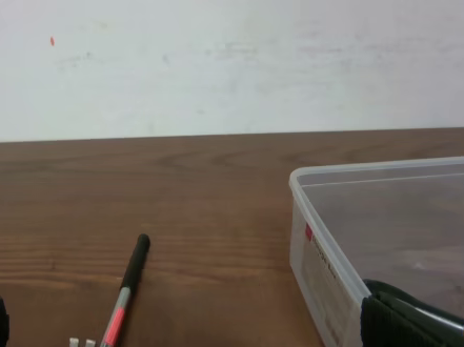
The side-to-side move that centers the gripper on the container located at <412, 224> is 22.0 cm to the right.
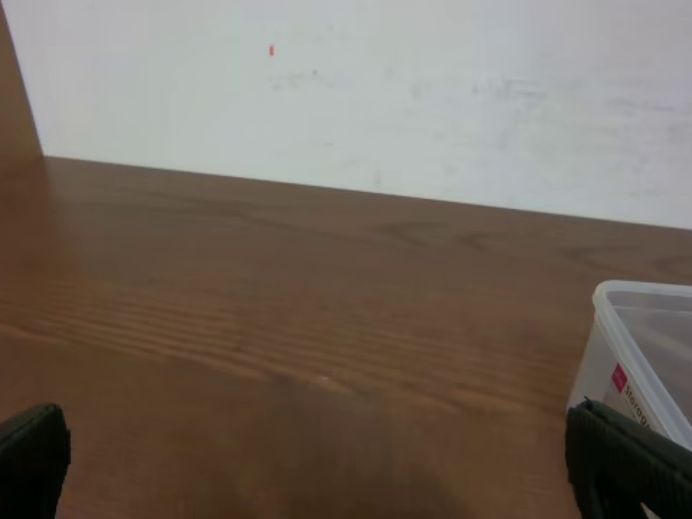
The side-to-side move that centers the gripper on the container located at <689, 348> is 22.6 cm to the right.
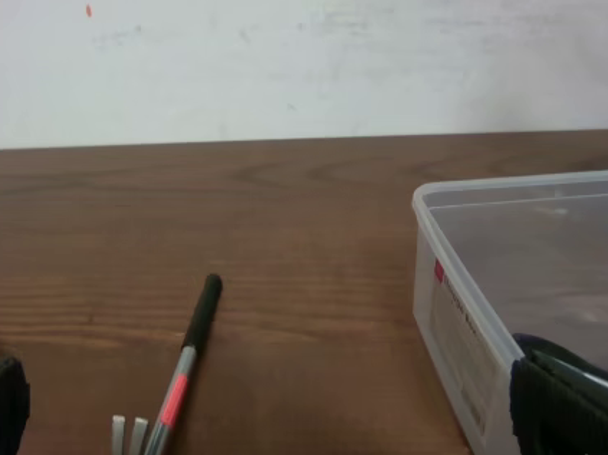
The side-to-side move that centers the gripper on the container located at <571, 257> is 22.3 cm to the right.
